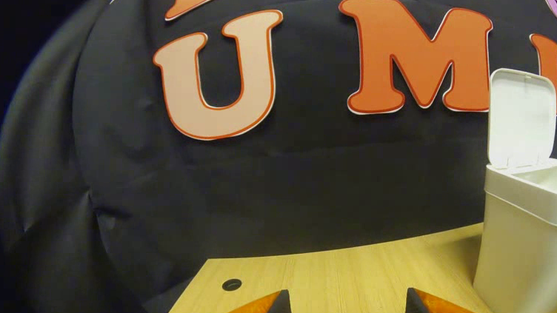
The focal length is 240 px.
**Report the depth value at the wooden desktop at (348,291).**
382 millimetres

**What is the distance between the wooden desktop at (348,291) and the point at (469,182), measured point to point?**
405 millimetres

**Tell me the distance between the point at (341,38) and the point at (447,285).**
600 millimetres

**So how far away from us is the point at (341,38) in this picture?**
407 millimetres

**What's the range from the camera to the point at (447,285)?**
303 millimetres

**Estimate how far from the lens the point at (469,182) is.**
419 millimetres

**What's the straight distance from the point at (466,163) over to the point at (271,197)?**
454 millimetres

